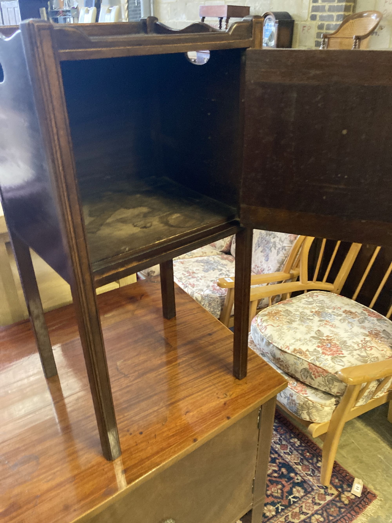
Q: The small wooden stand located at column 223, row 12 to the table leg located at column 95, row 365, how far, in m?
A: That's roughly 3.23 m.
Q: The table leg located at column 95, row 365 width, in m?
A: Somewhere near 0.04 m.
Q: What size is the table leg located at column 95, row 365 along its longest edge, in m?
A: About 0.36 m, I think.
Q: Looking at this photo, what's the depth of the table leg located at column 95, row 365, in m?
A: I'd say 1.05 m.
